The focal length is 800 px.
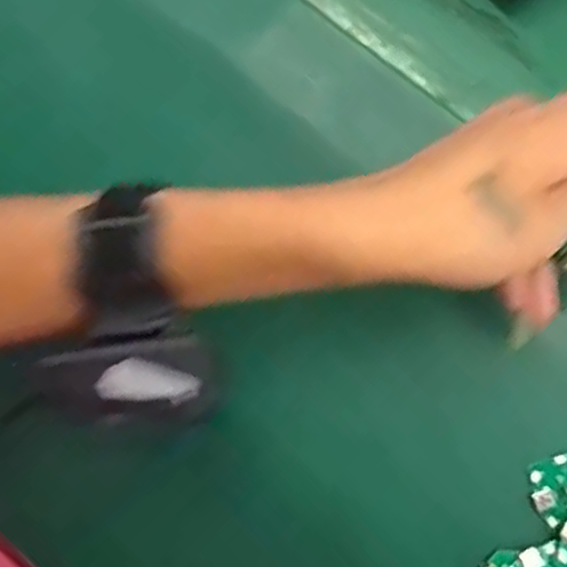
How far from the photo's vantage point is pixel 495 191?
11.22 inches

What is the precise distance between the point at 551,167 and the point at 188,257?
0.459 feet

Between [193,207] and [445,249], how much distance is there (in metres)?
0.093

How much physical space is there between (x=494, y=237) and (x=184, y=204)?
114 mm

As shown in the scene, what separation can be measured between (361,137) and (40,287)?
189mm

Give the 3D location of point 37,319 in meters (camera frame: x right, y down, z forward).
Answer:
(-0.096, 0.013, 0.324)

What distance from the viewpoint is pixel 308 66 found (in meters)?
0.400

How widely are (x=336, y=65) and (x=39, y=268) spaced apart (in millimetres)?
181

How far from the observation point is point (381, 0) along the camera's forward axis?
424 millimetres

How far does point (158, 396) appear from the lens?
0.992 feet

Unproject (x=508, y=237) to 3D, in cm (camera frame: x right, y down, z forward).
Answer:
(8.2, -1.7, 28.5)

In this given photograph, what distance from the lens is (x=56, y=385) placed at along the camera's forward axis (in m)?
0.321

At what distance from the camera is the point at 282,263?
29.5 cm

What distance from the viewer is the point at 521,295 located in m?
0.336

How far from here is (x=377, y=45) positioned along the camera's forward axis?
419mm

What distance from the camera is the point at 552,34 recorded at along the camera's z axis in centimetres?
40.8

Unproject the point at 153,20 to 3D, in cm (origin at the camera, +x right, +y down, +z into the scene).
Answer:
(-9.0, -18.4, 55.3)

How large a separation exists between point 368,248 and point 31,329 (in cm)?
14.1
